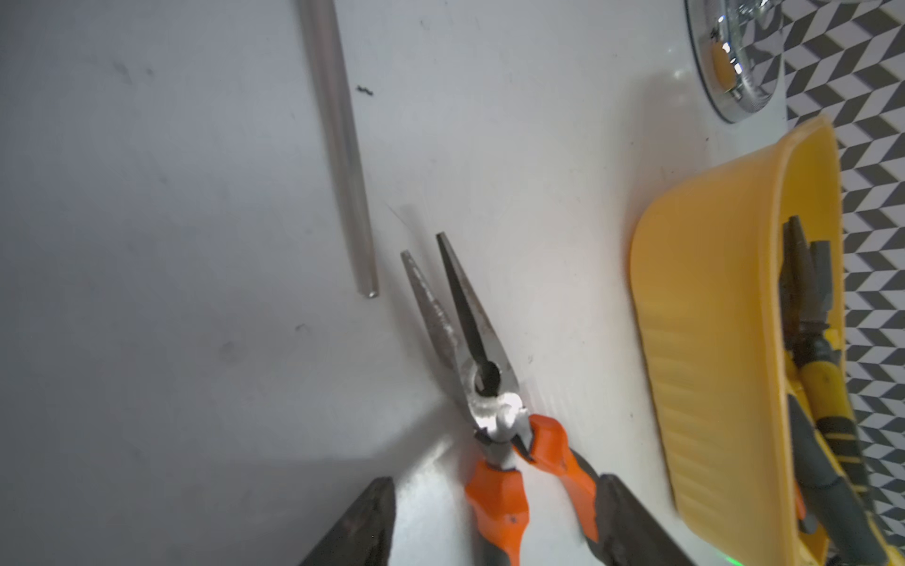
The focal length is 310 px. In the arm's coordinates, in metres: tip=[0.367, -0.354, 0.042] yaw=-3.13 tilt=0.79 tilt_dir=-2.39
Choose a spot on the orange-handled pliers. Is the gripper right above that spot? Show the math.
Orange-handled pliers: pixel (507, 427)
Spot straight below the gripper: (443, 456)
Offset right in the picture ≈ 0.020 m
Offset up in the picture ≈ 0.010 m
Picture right, in the arm's axes = (cos(yaw), sin(yaw)) = (cos(-3.13), sin(-3.13)) = (-1.000, -0.012)
Picture up, in the arm's axes = (-sin(yaw), cos(yaw)) = (0.012, -1.000)
Move = offset right × picture right + offset up × picture up = 0.020 × (-1.000, -0.012) + 0.010 × (0.012, -1.000) = (-0.020, -0.010) m
Goal = tip + move = (0.367, -0.354) + (-0.020, -0.010) = (0.347, -0.364) m
Distance to move = √((-0.020)² + (-0.010)²) = 0.022 m
Lined up (within 0.02 m)? 0.022 ≥ 0.02, so no
